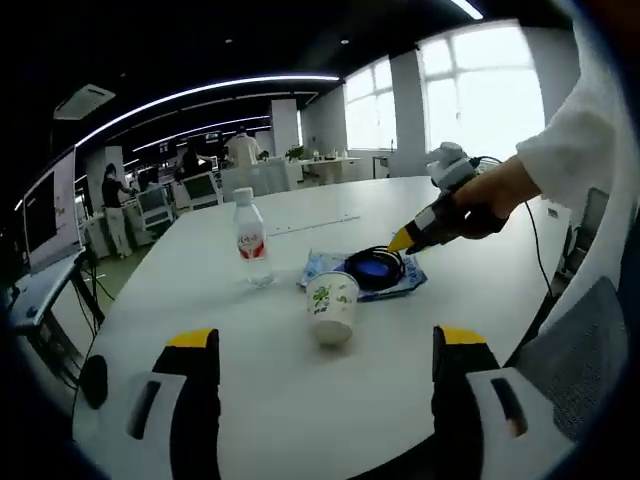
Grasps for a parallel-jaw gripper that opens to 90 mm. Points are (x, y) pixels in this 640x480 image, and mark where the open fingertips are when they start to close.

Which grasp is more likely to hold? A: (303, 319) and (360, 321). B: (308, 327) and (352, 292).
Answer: A

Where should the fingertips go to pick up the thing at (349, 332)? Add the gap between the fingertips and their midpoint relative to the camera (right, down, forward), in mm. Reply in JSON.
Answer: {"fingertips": [[299, 311], [365, 305]], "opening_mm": 86, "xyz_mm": [9, 93, 264]}

